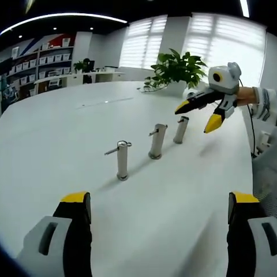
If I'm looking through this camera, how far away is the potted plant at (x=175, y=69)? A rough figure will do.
0.71m.
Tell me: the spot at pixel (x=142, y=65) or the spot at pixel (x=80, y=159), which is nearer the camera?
The spot at pixel (x=80, y=159).
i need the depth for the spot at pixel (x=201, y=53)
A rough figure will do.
1.79m.
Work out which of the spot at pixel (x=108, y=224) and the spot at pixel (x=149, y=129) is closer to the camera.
The spot at pixel (x=108, y=224).
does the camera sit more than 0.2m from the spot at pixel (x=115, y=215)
Nope.
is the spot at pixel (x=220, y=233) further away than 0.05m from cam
Yep.
